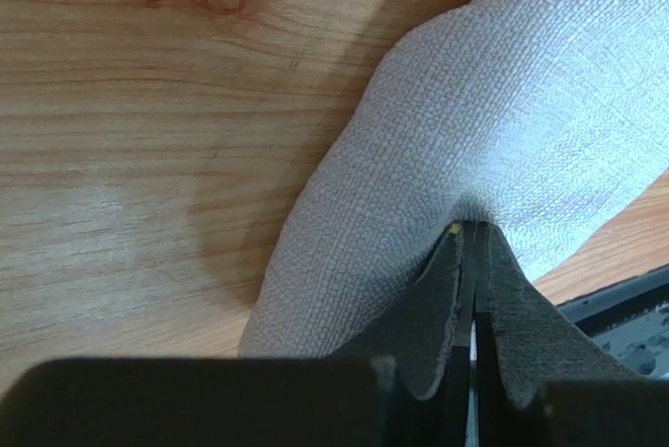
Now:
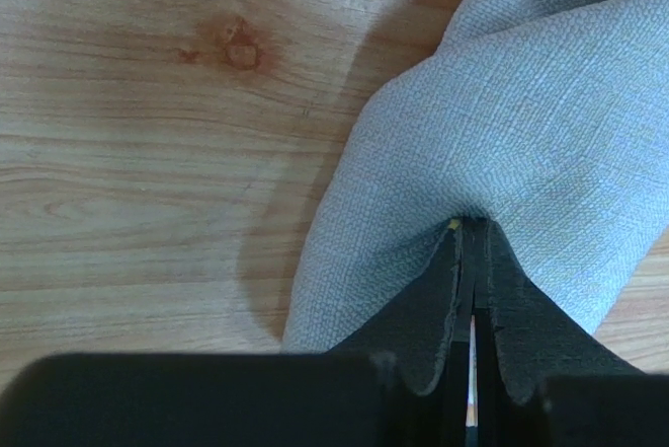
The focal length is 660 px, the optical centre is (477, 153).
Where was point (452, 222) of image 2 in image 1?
moved
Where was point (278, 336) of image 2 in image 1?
[232, 309]
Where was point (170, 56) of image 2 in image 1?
out of view
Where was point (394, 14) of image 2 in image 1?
out of view
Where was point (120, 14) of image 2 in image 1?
out of view
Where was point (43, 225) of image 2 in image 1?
out of view
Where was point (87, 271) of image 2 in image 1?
out of view
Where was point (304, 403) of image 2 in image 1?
on the gripper
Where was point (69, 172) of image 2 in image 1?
out of view
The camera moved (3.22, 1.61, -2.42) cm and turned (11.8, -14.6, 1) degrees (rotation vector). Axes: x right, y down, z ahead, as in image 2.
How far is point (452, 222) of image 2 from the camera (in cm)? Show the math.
Match in image 1: it moved, so can't triangulate
Estimated depth ≈ 13.5 cm
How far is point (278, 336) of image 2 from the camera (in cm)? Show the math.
Match in image 1: (232, 309)
Lens distortion: small
Without the rotation = (232, 309) rotated by (-11.8, 14.6, -1) degrees = (404, 451)
Shift in x = 404 - 278 = 126 px
Pixels from centre = 404 - 477 = -73 px
Depth = (focal length * move right - pixels from centre * move ahead) / shift = (660 * 3.22 - (-73) * (-2.42)) / 126 = (2125.2 - 176.66) / 126 = 1948.54 / 126 = 15.5 cm
